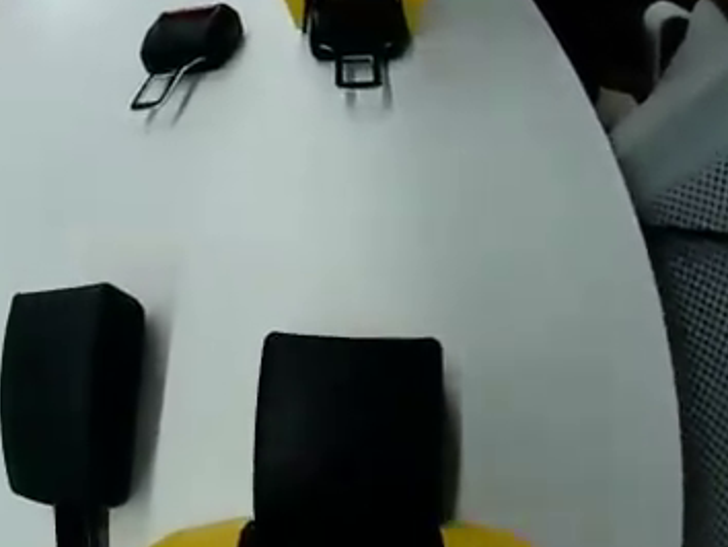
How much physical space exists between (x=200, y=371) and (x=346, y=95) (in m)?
0.145

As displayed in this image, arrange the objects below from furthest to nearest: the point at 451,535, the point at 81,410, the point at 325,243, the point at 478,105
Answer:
1. the point at 478,105
2. the point at 325,243
3. the point at 81,410
4. the point at 451,535

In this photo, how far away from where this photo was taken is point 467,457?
0.130 m

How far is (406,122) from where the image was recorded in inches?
7.68

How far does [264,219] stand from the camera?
0.561 ft

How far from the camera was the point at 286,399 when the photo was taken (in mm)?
105

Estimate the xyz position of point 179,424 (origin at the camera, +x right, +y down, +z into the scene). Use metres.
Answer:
(-0.063, 0.051, 0.134)

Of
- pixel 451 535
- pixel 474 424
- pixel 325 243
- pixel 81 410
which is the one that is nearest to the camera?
pixel 451 535

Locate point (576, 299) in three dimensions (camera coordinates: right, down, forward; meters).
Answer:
(0.083, 0.008, 0.155)

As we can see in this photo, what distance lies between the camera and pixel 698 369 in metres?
0.144

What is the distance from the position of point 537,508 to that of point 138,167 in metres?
0.221

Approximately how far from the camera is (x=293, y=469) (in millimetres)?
99

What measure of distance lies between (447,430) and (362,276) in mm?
62

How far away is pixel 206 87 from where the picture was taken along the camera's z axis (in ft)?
0.693

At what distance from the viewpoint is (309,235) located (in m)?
0.167

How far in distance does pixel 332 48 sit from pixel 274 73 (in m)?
0.033

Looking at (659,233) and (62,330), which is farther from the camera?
(659,233)

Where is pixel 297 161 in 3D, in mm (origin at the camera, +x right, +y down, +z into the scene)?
(-28, -49, 184)

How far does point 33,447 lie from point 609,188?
255 millimetres

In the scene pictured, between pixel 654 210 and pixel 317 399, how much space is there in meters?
0.184

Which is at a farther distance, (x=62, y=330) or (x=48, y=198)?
(x=48, y=198)

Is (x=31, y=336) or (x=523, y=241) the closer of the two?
(x=31, y=336)

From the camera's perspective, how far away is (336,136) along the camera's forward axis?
0.625ft
